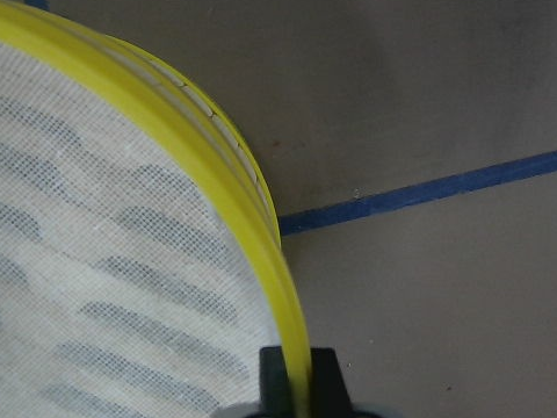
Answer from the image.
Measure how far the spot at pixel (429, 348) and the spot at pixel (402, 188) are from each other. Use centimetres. approximately 8.7 cm
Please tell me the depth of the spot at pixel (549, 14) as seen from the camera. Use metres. approximately 0.247 m
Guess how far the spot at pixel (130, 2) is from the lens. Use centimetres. approximately 24.0 cm
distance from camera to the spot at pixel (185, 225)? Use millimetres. approximately 150 mm
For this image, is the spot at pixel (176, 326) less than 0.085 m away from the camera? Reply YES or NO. NO
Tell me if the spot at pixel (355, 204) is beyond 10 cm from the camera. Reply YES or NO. YES
